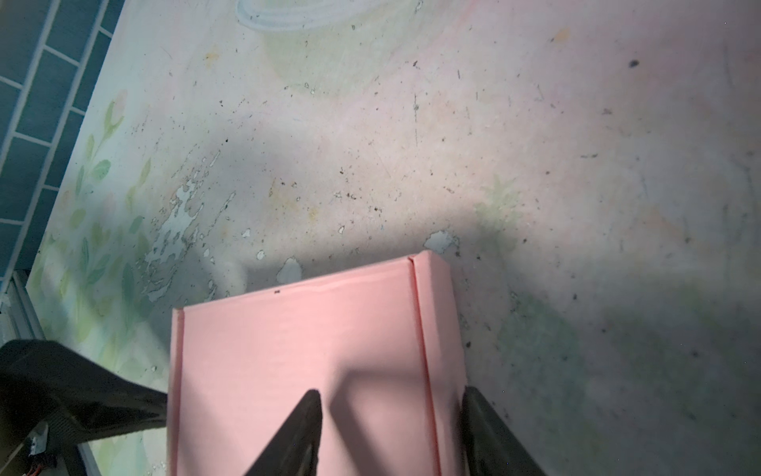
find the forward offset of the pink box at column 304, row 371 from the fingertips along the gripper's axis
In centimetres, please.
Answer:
approx. 1.6 centimetres
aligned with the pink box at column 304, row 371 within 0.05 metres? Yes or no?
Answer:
yes
